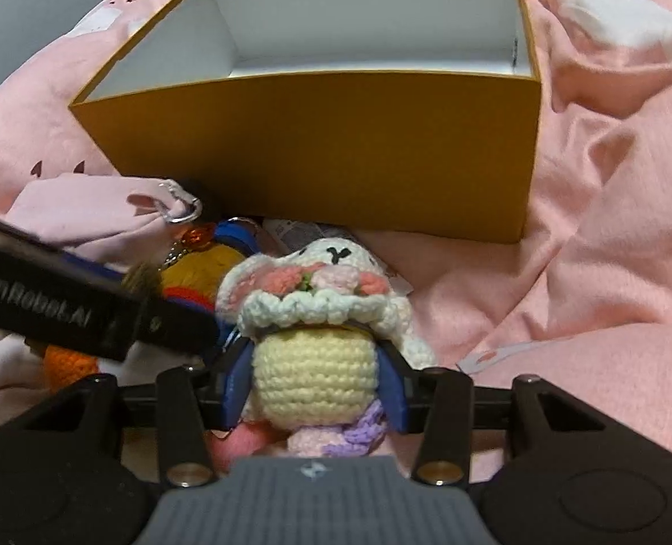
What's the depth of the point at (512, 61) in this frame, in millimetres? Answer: 321 mm
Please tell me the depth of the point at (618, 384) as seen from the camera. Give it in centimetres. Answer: 10.9 cm
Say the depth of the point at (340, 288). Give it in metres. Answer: 0.133 m
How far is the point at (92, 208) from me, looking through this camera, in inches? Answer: 8.5 in
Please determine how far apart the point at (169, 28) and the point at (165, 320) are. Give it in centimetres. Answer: 30.6 cm
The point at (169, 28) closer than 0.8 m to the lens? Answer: Yes
